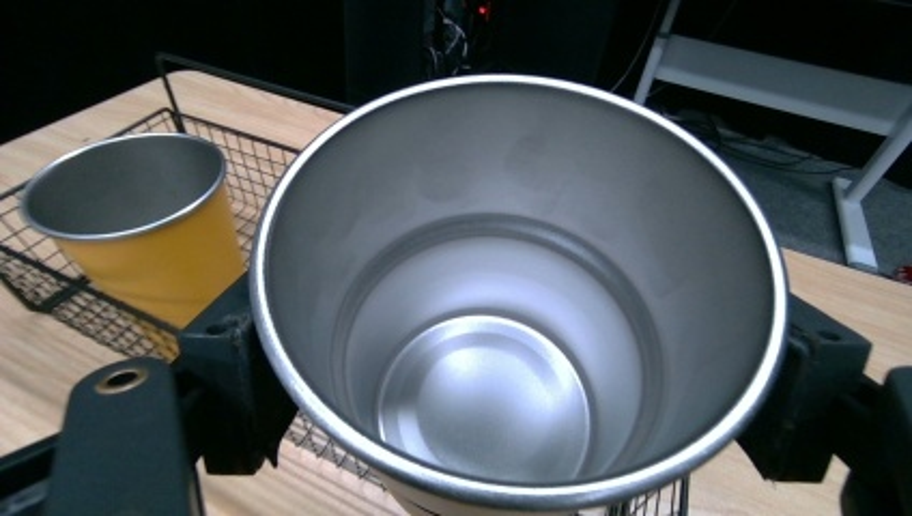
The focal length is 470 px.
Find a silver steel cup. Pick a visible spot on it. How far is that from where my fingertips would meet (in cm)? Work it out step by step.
Where the fingertips would meet: pixel (492, 285), depth ≈ 11.2 cm
Silver steel cup: pixel (517, 291), depth ≈ 12.5 cm
Forward = object depth − fingertip depth = 12.5 − 11.2 = 1.3 cm
Right of the fingertips ≈ 0.8 cm
Down from the fingertips ≈ 0.2 cm
Total distance = √(forward² + right² + down²) = √(1.3² + 0.8² + 0.2²) = 1.5 cm
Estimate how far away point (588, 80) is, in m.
1.483
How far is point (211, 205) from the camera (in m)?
0.218
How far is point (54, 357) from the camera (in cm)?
27.7
